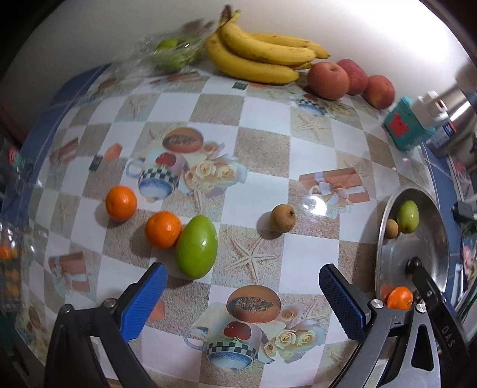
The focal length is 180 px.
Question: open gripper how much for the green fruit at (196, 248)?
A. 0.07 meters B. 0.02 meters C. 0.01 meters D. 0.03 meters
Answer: D. 0.03 meters

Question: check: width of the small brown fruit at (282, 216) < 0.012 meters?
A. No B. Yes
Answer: A. No

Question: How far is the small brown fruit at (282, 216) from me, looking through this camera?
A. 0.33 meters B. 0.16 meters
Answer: B. 0.16 meters

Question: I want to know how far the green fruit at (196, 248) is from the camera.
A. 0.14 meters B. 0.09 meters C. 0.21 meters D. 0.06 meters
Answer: A. 0.14 meters

